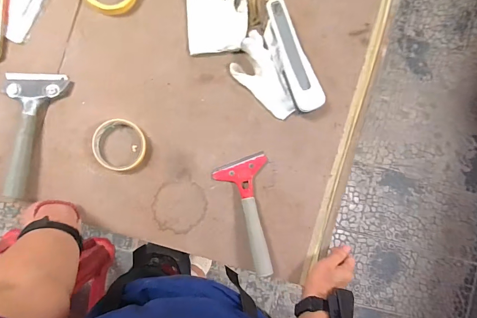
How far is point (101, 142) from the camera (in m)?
0.543
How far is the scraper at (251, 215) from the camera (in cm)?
57.6
